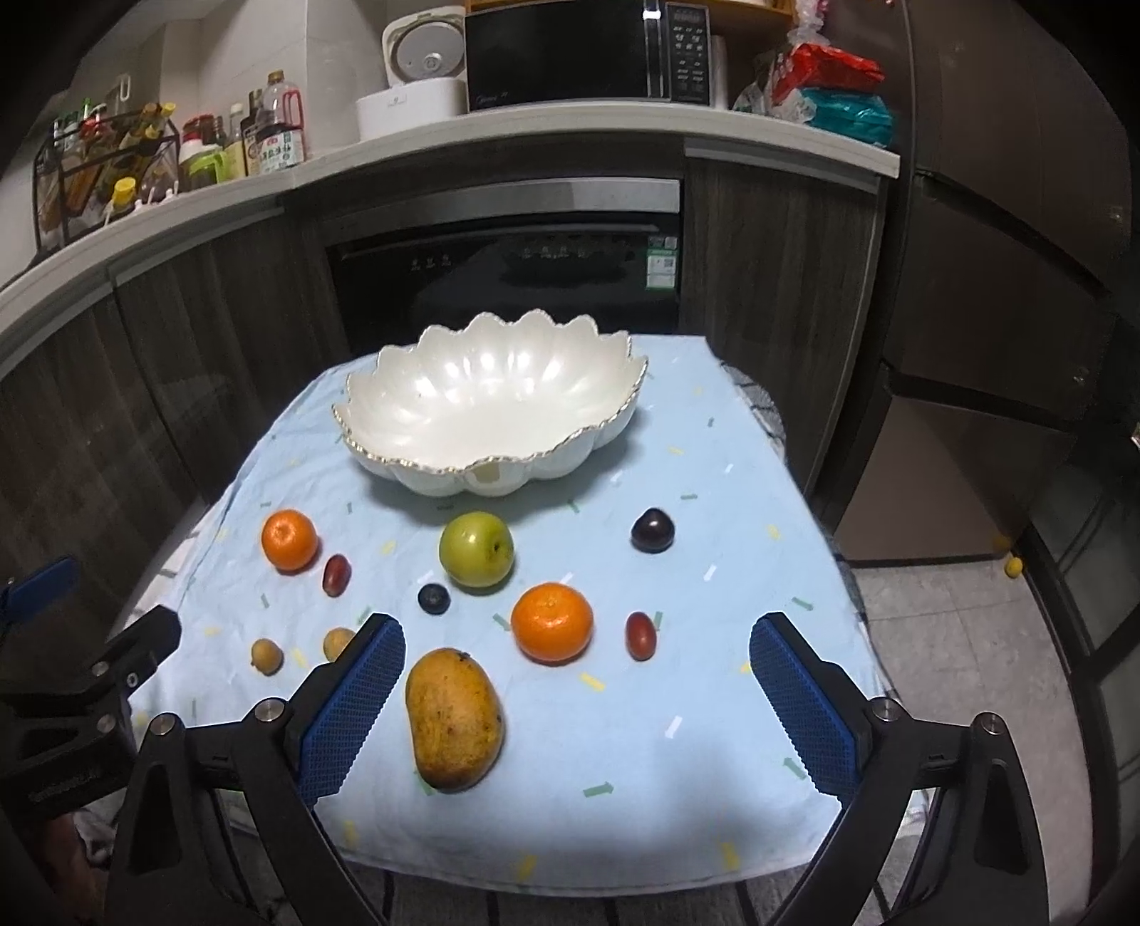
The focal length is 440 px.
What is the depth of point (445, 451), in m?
0.385
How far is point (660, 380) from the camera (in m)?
0.475
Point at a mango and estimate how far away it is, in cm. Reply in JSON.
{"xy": [454, 718], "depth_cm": 18.1}
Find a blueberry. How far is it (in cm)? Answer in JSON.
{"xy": [432, 598], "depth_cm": 26.1}
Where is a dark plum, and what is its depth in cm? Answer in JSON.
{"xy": [653, 531], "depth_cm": 28.7}
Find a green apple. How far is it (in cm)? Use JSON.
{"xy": [475, 550], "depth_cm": 25.7}
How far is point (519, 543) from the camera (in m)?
0.309
